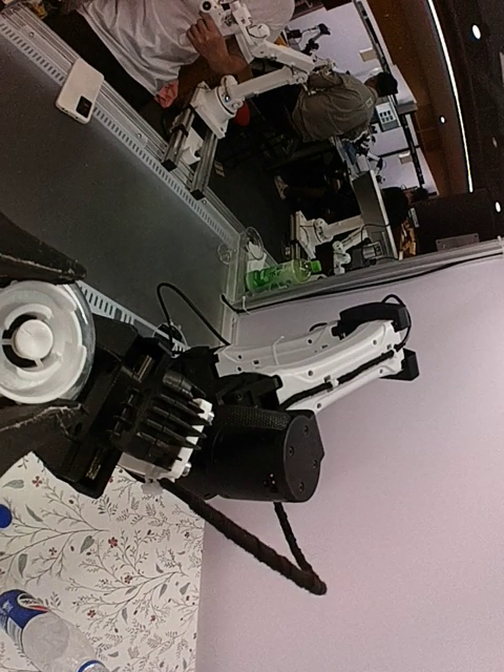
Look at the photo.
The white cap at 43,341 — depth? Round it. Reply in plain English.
Its depth is about 3 inches.
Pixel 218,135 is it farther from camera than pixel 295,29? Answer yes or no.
No.
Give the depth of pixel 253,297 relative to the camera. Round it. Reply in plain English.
The camera is 35 inches from pixel 253,297.
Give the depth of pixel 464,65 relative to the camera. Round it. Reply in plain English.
I'd say 120 inches.
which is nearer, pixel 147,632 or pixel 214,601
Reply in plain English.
Pixel 147,632 is closest.
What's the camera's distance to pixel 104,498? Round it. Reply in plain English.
The camera is 19 inches from pixel 104,498.
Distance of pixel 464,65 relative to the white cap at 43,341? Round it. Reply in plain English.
The distance is about 208 inches.
